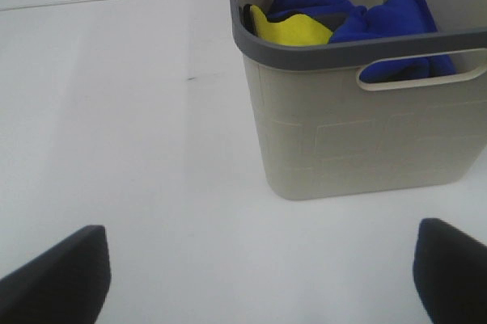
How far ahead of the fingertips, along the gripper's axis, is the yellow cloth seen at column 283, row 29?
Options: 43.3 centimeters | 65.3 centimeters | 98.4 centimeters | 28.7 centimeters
43.3 centimeters
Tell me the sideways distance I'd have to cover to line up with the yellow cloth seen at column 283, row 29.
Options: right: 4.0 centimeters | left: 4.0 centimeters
right: 4.0 centimeters
